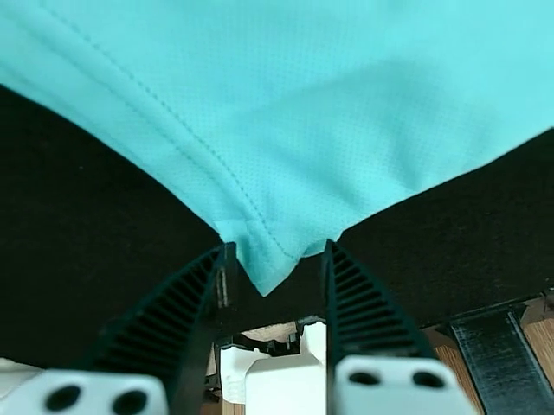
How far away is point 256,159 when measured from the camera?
0.128 metres

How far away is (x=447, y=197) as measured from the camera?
160 millimetres

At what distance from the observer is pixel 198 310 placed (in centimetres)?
10.0

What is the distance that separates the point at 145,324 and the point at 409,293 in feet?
0.480

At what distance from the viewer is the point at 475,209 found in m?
0.164

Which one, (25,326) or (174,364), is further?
(25,326)

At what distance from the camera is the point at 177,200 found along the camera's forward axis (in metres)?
0.154

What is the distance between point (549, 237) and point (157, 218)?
0.170 metres

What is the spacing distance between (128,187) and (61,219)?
34 mm

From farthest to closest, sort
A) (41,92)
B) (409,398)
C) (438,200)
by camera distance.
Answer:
(438,200), (41,92), (409,398)

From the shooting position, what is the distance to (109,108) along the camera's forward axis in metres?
0.118

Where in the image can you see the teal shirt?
[286, 104]

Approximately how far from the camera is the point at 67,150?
14.3 cm

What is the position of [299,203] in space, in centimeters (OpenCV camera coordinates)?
(0.8, 0.0, 13.6)

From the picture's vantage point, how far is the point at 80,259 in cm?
17.4

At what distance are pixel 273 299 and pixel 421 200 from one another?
90mm

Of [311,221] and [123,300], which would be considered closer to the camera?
[311,221]

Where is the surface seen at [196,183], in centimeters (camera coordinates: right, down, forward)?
(-2.8, -0.7, 13.3)
